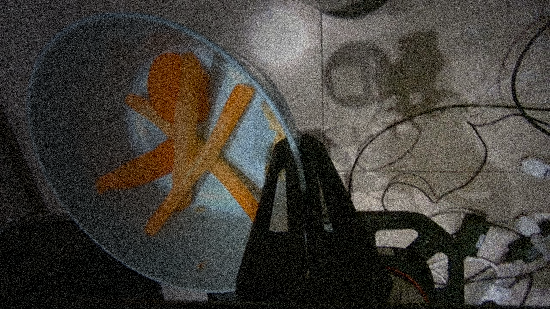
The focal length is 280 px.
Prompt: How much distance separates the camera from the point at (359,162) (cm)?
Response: roughly 71.6cm

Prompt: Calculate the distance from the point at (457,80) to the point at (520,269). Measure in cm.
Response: roughly 56.1cm

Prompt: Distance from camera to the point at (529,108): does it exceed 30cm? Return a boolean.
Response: true

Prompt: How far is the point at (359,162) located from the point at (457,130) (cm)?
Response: roughly 23.5cm

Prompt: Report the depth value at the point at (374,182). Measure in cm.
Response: roughly 72.8cm

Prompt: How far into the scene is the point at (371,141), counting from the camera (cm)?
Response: roughly 69.0cm

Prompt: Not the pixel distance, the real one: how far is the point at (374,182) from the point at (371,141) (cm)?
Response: roughly 11.4cm

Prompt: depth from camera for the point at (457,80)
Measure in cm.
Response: roughly 60.7cm

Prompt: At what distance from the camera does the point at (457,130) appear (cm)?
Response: roughly 64.6cm

